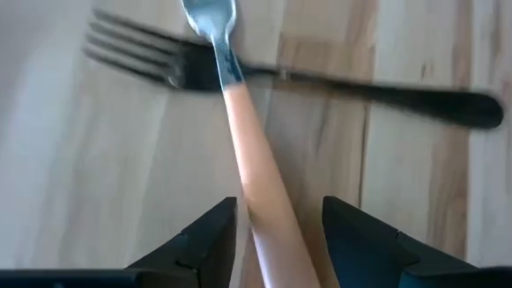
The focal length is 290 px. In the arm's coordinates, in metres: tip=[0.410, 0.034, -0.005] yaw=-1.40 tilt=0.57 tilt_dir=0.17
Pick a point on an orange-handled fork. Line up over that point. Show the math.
Orange-handled fork: at (250, 167)
Where the gripper would land: (283, 211)
Offset right in the picture ≈ -0.012 m
Offset up in the picture ≈ 0.015 m
Picture right, in the arm's axes = (cos(yaw), sin(yaw)) = (cos(-1.40), sin(-1.40)) = (0.170, -0.985)
Picture up, in the arm's axes = (-sin(yaw), cos(yaw)) = (0.985, 0.170)
Move = offset right × picture right + offset up × picture up = -0.012 × (0.170, -0.985) + 0.015 × (0.985, 0.170) = (0.013, 0.014) m
Goal = tip + move = (0.410, 0.034) + (0.013, 0.014) = (0.423, 0.048) m
Distance to move = √(0.013² + 0.014²) = 0.019 m
Already lined up (within 0.02 m)? 0.019 < 0.02, so yes
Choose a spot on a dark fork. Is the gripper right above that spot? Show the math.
Dark fork: at (396, 88)
Where the gripper would land: (283, 211)
Offset right in the picture ≈ 0.052 m
Offset up in the picture ≈ 0.053 m
Picture right, in the arm's axes = (cos(yaw), sin(yaw)) = (cos(-1.40), sin(-1.40)) = (0.170, -0.985)
Picture up, in the arm's axes = (-sin(yaw), cos(yaw)) = (0.985, 0.170)
Move = offset right × picture right + offset up × picture up = 0.052 × (0.170, -0.985) + 0.053 × (0.985, 0.170) = (0.061, -0.042) m
Goal = tip + move = (0.410, 0.034) + (0.061, -0.042) = (0.471, -0.008) m
Distance to move = √(0.061² + (-0.042)²) = 0.074 m
Lined up (within 0.02 m)? 0.074 ≥ 0.02, so no
